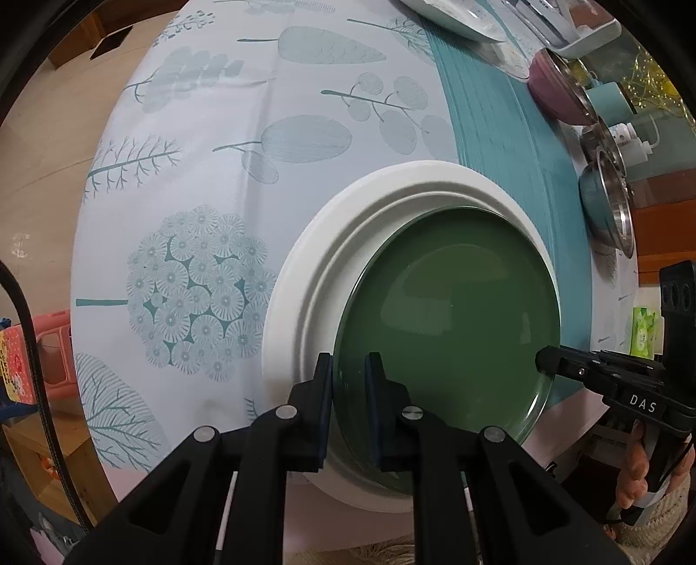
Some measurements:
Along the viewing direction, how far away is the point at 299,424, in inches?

2.9

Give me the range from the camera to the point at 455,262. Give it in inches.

5.5

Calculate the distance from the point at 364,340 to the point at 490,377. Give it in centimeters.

9.2

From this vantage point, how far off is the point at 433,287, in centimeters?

13.8

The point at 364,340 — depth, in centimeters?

12.6

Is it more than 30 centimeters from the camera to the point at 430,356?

No.

